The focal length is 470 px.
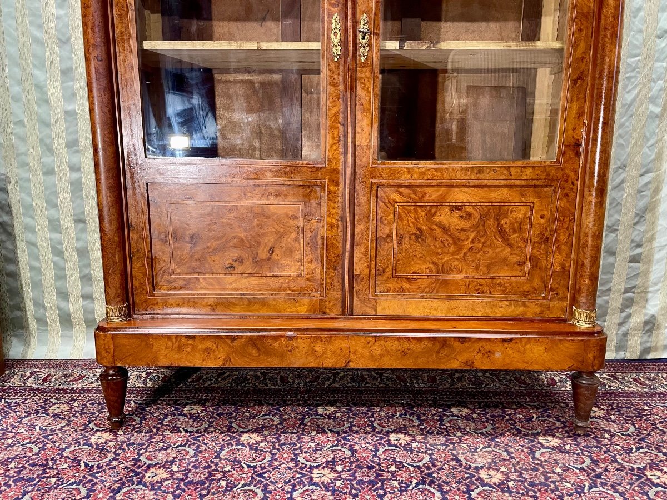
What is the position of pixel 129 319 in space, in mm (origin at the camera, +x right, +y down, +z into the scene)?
(-548, 186, 1272)

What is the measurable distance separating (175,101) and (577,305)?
1.17 meters

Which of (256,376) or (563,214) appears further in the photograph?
(256,376)

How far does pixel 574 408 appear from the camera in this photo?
1.27 metres

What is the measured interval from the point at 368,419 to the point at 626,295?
3.58 feet

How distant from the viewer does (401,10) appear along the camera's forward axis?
3.87 ft

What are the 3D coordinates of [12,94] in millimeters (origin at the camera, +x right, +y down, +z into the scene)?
(-1116, -540, 1650)

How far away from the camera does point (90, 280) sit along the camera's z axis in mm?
1792

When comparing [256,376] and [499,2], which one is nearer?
[499,2]

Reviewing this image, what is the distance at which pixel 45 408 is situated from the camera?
1397mm

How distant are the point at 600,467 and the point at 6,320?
78.8 inches

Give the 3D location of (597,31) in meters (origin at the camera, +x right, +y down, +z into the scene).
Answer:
(0.62, -0.52, 1.12)

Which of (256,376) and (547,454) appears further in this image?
(256,376)

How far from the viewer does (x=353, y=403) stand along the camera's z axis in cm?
143

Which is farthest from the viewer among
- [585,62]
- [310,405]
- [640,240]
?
[640,240]

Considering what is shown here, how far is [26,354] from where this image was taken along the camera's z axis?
5.81 ft

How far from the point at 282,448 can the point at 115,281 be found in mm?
610

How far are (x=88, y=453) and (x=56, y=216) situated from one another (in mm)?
932

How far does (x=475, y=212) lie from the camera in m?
1.22

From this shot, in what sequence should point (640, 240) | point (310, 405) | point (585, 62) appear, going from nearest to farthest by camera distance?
point (585, 62) → point (310, 405) → point (640, 240)

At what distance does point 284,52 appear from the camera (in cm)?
121

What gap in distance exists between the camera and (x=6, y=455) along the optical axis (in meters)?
1.17

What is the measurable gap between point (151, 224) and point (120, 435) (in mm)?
568
